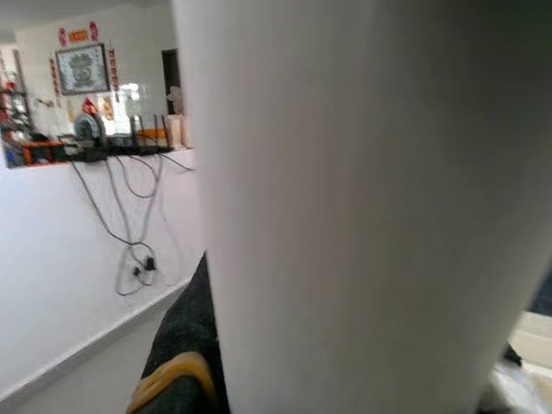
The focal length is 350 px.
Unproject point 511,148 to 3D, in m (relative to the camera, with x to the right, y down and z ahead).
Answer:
(0.030, -0.007, 0.044)

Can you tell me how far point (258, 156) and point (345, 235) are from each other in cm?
1.7

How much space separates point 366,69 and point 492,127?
0.018 meters

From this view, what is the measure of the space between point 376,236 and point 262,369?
0.032 m

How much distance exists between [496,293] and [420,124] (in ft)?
0.094

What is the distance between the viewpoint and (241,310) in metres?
0.060

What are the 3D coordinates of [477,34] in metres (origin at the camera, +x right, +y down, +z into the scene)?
(0.024, -0.020, 0.041)

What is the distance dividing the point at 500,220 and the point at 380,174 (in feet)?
0.058

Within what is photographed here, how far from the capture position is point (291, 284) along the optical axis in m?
0.054

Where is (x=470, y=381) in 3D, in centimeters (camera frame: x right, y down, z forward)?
(3.3, 3.0, 5.9)

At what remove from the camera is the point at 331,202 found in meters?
0.049

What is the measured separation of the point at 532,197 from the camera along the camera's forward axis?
47mm

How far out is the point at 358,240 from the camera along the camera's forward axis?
50 millimetres

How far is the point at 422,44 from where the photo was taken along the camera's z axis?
0.042 m

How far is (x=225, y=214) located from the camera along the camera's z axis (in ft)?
0.184

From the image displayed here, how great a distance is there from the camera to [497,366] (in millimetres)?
61

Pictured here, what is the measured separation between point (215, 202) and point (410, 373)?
0.042 m

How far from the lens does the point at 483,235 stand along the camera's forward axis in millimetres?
48
